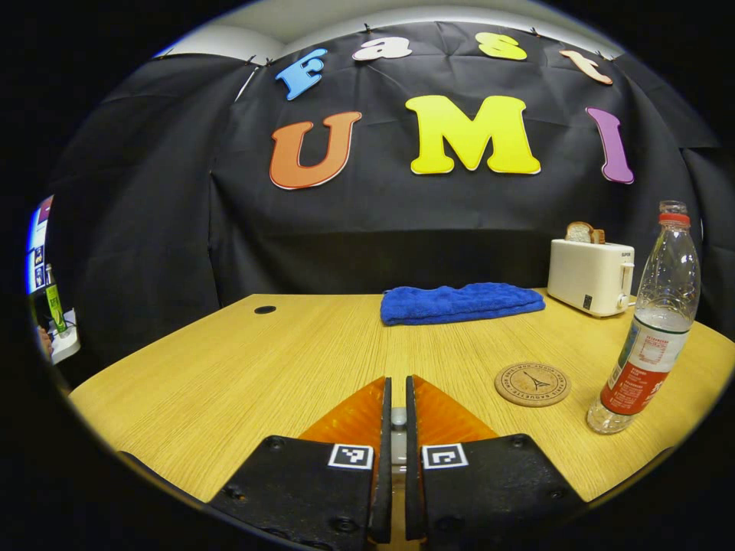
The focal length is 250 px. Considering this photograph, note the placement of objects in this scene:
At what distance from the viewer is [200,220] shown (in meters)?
0.67

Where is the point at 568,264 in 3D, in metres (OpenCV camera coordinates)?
(0.402, -0.028, 0.372)

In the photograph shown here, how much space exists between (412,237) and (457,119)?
15.08 inches

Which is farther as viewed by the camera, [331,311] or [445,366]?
[331,311]

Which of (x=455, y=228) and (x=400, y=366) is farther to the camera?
(x=455, y=228)

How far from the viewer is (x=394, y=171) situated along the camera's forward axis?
55.0cm

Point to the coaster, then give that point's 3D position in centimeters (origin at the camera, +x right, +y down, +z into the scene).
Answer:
(533, 384), at (16.8, 13.1, 18.7)

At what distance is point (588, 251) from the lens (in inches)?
12.07

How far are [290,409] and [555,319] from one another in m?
0.44

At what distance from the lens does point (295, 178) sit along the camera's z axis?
62.6 cm

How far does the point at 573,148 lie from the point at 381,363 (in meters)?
0.72

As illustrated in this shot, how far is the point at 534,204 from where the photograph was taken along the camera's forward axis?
0.46 metres

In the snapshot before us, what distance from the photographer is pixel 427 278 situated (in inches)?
22.40

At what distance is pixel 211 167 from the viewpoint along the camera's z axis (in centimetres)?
67.2

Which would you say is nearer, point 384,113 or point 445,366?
point 445,366

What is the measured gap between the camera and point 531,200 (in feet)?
1.49

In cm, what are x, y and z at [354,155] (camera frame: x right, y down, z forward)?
(-4.3, -35.9, 57.8)

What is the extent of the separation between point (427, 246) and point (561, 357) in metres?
0.40
